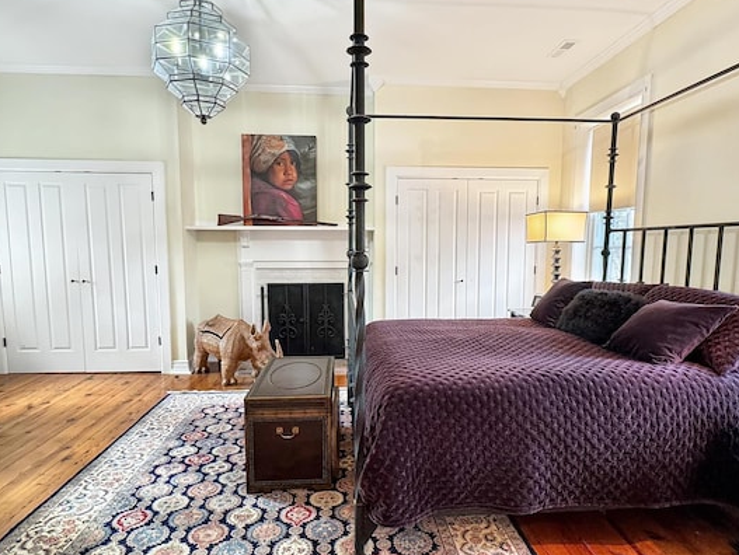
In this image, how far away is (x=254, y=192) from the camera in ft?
13.8

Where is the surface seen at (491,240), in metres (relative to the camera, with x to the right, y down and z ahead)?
(1.19, -0.36, 4.18)

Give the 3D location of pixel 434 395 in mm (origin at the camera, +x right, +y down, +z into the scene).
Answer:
(227, 416, 1484)

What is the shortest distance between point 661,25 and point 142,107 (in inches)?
161

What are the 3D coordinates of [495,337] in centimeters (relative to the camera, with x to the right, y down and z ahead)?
(68, 32, 227)

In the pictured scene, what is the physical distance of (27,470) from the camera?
227 cm

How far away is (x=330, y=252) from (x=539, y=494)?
3115mm

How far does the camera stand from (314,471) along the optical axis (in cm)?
201

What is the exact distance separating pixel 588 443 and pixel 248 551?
1331 mm

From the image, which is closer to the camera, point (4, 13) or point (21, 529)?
point (21, 529)

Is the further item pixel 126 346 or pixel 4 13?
pixel 126 346

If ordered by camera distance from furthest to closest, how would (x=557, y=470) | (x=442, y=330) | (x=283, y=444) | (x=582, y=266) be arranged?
(x=582, y=266)
(x=442, y=330)
(x=283, y=444)
(x=557, y=470)

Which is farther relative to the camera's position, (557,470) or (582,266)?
(582,266)

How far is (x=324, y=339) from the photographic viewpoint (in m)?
4.36

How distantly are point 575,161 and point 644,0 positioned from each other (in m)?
1.39

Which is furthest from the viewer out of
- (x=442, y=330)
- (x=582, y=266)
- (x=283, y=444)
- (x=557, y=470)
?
(x=582, y=266)

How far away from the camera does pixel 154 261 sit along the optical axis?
13.3ft

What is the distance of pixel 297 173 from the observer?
4.23m

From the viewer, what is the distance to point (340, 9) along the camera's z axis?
2881 millimetres

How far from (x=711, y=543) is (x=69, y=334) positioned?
4793 millimetres

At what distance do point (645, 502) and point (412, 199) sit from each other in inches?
121

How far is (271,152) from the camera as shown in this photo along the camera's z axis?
4194mm

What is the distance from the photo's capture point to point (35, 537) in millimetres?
1713
